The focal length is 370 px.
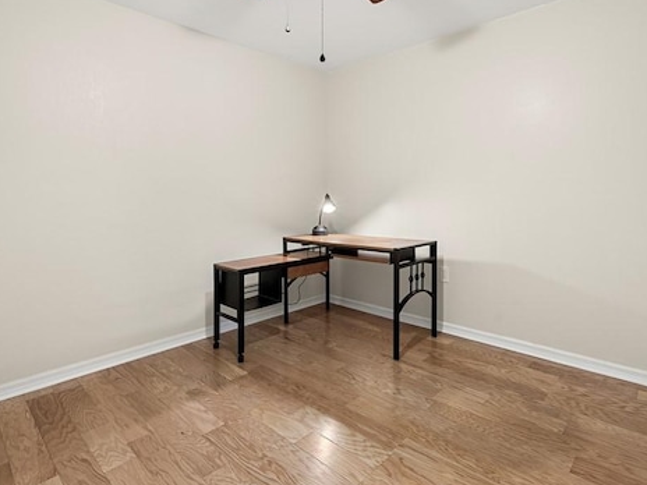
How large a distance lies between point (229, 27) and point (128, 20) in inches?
23.9

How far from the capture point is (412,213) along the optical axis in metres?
2.97

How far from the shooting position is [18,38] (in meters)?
2.18

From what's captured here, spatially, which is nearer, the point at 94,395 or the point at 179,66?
the point at 94,395

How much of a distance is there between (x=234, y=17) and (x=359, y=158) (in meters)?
1.43

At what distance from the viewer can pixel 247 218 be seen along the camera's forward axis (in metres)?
3.16

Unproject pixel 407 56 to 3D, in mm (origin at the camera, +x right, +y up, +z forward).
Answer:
(696, 1507, 2898)

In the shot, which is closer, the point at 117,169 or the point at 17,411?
the point at 17,411

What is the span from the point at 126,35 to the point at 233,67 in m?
0.73

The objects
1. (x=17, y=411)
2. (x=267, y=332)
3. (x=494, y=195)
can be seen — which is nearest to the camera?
(x=17, y=411)

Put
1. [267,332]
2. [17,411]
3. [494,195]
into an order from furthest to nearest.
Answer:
1. [267,332]
2. [494,195]
3. [17,411]

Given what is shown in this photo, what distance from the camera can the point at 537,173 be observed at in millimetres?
2219

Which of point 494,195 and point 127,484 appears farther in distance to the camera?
point 494,195

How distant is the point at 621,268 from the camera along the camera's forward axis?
1.91 metres

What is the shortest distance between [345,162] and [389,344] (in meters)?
1.74

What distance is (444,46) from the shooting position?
8.71ft

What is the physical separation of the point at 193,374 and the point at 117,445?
0.65 m

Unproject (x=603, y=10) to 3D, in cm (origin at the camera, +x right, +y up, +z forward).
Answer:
(160, 133, 190)

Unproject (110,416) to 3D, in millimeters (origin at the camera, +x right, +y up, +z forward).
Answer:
(-1003, -834, 1966)

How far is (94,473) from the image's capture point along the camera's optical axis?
5.13 feet

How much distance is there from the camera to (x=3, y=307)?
2.22 m

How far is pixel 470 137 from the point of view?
255cm

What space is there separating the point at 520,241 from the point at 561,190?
0.41m
